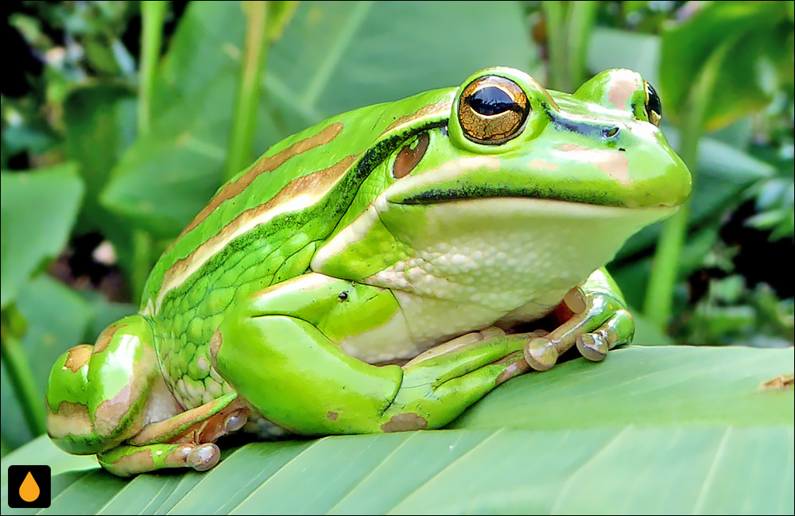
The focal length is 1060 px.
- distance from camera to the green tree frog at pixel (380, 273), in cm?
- 11.1 cm
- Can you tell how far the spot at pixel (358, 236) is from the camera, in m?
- 0.110 m
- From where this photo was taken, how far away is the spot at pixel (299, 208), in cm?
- 11.7 cm
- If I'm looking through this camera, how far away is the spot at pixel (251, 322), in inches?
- 4.3 in
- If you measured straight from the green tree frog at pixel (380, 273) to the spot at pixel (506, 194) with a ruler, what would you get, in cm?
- 1.8 cm
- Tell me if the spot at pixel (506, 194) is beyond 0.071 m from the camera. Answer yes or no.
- Yes
